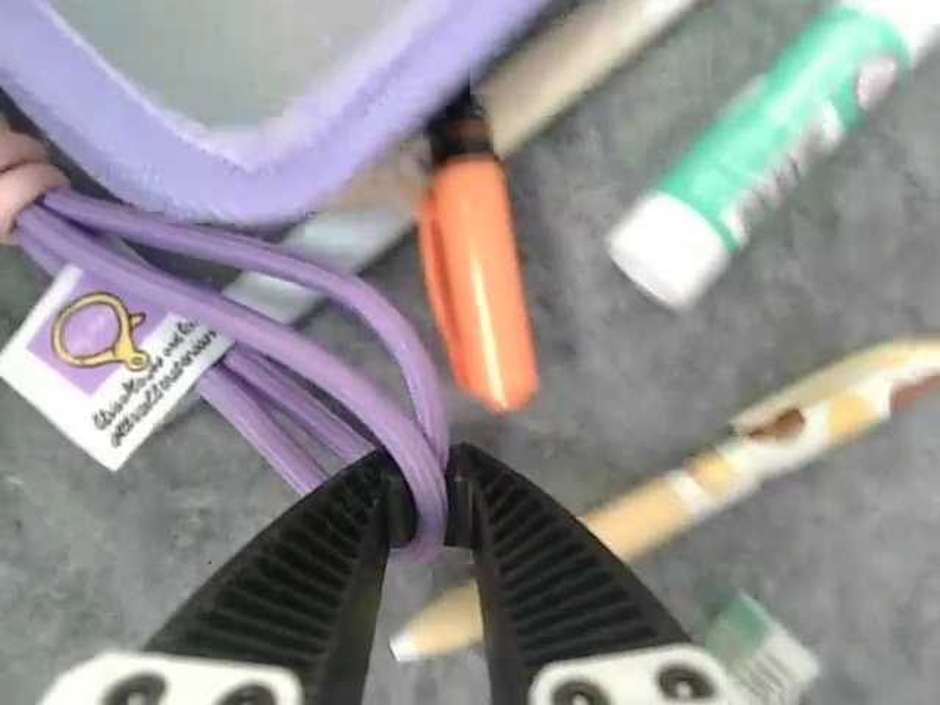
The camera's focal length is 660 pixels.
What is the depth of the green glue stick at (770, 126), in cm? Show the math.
Actual span ≈ 1.9 cm
Edges: (738, 96), (810, 164)
Span in the image = √((810 - 738)² + (164 - 96)²) = 99 px
Distance = focal length · actual span / span in the image = 660 · 1.9 / 99 = 12.7 cm
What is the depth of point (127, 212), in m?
0.110
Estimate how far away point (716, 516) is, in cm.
15.1
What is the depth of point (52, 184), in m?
0.111
